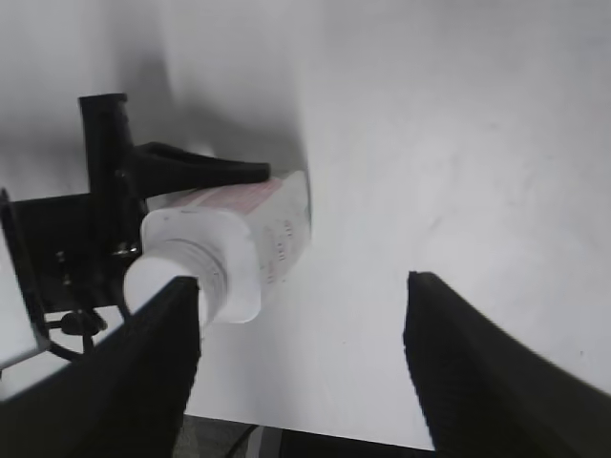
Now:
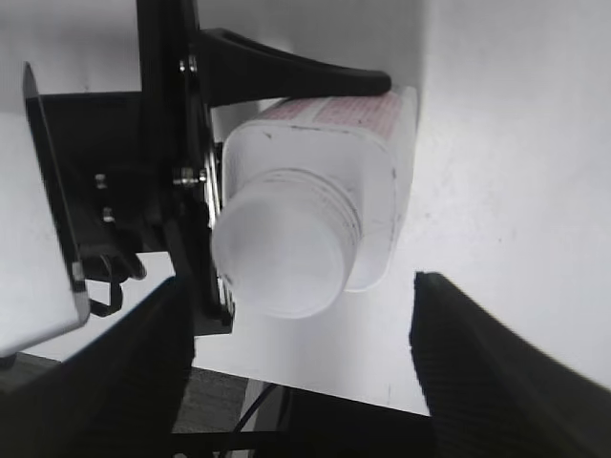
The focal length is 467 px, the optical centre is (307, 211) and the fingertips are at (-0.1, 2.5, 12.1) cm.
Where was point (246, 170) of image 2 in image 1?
[149, 242]
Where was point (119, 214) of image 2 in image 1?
[75, 278]
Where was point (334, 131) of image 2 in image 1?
[207, 212]
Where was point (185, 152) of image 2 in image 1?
[122, 232]
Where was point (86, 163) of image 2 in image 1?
[50, 245]
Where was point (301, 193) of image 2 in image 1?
[175, 253]
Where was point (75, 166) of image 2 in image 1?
[42, 247]
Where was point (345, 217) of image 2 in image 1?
[207, 269]
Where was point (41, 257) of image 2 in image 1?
[4, 309]
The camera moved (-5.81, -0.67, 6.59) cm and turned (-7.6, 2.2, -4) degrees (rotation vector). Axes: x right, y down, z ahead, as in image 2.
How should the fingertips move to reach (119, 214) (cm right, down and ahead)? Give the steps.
Match in image 1: (75, 278)
Lens distortion: small
With the camera's turn undone = (75, 278) rotated by (7.6, -2.2, 4) degrees = (52, 199)
Disparity in x = 52 - 119 = -67 px
Pixels from centre = 52 - 307 = -255 px
Depth = (focal length × move right - pixels from centre × move ahead) / disparity = (467 × (-5.81) - (-255) × 6.59) / (-67) = (-2713.27 - (-1680.45)) / (-67) = -1032.82 / (-67) = 15.4 cm
Right of the camera = (x - centre x) × depth / focal length = (119 - 307) × 15.4 / 467 = -6.2 cm
Down from the camera = (y - centre y) × depth / focal length = (214 - 211) × 15.4 / 467 = 0.1 cm
Offset = (right, down, depth) - fingertips = (-6.2, 0.1, 15.4) - (-0.1, 2.5, 12.1) = (-6.1, -2.4, 3.3) cm
Between the fingers? no
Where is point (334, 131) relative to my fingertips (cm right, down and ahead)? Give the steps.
Match in image 1: (207, 212)
Lens distortion: small
With the camera's turn undone = (207, 212) rotated by (7.6, -2.2, 4) degrees = (189, 142)
Disparity in x = 189 - 334 = -145 px
Pixels from centre = 189 - 307 = -118 px
Depth = (focal length × move right - pixels from centre × move ahead) / disparity = (467 × (-5.81) - (-118) × 6.59) / (-145) = (-2713.27 - (-777.62)) / (-145) = -1935.65 / (-145) = 13.3 cm
Right of the camera = (x - centre x) × depth / focal length = (334 - 307) × 13.3 / 467 = 0.8 cm
Down from the camera = (y - centre y) × depth / focal length = (131 - 211) × 13.3 / 467 = -2.3 cm
Offset = (right, down, depth) - fingertips = (0.8, -2.3, 13.3) - (-0.1, 2.5, 12.1) = (0.9, -4.8, 1.2) cm
Between the fingers? no
